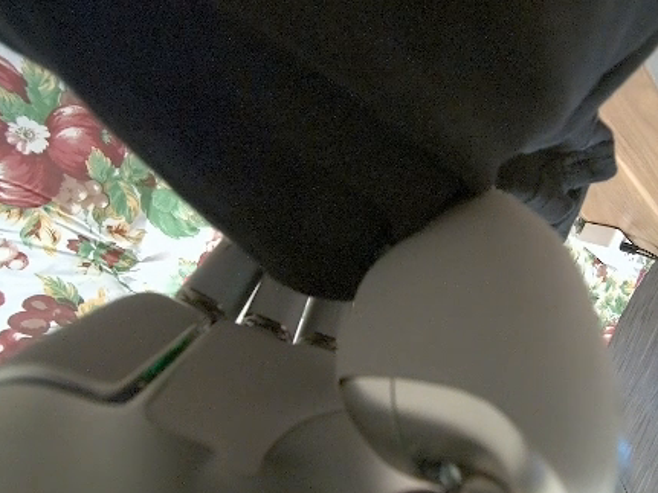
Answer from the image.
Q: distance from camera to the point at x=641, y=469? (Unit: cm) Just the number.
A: 136.1
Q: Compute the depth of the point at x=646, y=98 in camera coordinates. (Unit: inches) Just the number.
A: 13.0
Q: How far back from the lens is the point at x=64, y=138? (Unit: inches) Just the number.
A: 15.3
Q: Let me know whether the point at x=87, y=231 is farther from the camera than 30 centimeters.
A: yep
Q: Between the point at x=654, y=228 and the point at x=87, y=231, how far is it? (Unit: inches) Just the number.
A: 35.6
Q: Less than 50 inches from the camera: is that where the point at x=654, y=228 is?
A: yep
